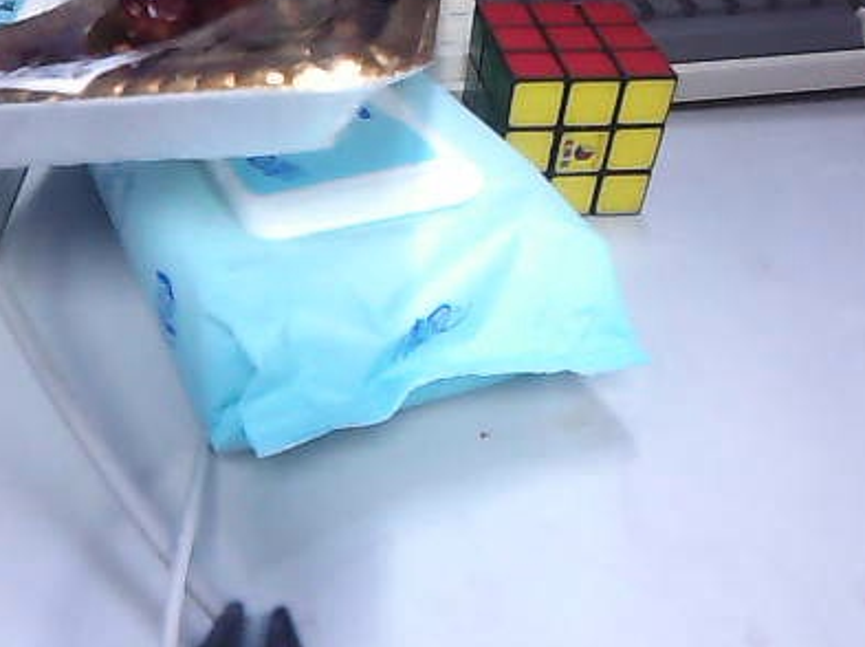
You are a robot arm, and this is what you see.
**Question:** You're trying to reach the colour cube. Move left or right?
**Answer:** Right

